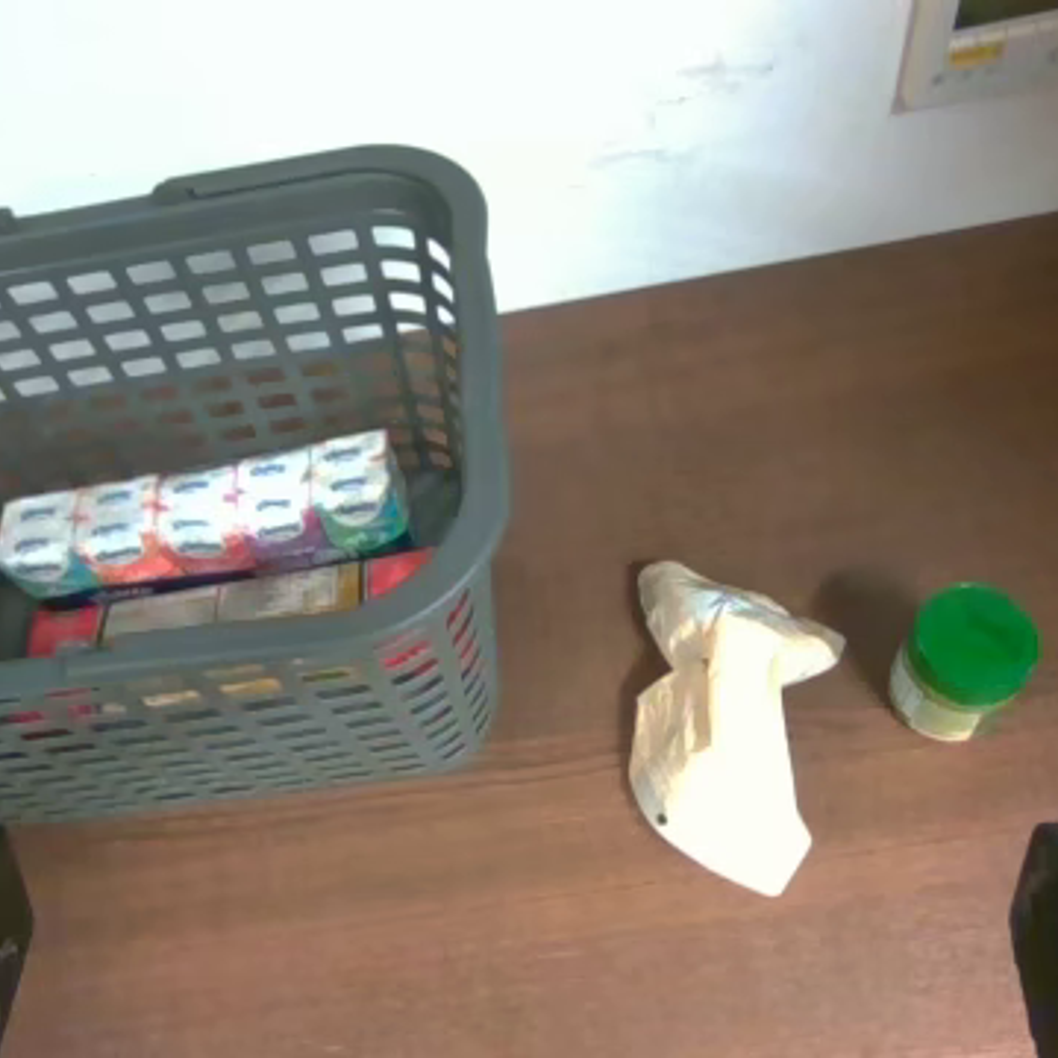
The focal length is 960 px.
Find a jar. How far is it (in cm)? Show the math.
Position in the image: (971, 648)
Edges: (902, 717), (1015, 605)
Span in the image = √((1015 − 902)² + (717 − 605)²) = 159 px
Real span ≈ 9.3 cm
Depth = focal length × real span ÷ span in the image = 960 × 9.3 ÷ 159 = 56.2 cm
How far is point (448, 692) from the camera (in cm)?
45.2
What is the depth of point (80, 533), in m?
0.625
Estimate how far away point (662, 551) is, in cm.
68.0
